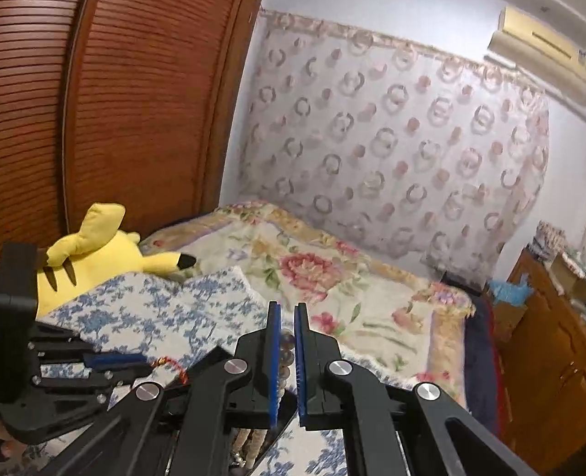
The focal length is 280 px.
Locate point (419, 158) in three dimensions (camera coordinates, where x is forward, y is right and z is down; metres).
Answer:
(1.755, 0.875, -0.552)

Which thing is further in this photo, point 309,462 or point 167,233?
point 167,233

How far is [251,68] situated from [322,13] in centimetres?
74.2

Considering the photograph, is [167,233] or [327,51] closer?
[167,233]

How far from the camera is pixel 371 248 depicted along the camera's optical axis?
2107 mm

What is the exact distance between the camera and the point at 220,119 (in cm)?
128.1

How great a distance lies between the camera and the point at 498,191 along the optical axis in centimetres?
154.9

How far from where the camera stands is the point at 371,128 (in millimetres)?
1820

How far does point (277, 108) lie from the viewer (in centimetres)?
202.0

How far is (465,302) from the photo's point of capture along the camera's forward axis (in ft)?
3.738

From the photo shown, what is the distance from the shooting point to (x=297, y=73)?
186.8 centimetres

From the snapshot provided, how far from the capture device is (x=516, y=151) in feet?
4.626

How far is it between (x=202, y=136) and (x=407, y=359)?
1.244 metres

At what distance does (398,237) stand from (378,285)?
0.937m

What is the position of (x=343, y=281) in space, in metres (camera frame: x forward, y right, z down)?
(1.148, 0.209, 0.179)

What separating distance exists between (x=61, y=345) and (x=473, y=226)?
7.010 ft

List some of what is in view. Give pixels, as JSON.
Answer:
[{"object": "wooden wardrobe", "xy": [37, 93]}]

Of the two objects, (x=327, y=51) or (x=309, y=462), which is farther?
(x=327, y=51)
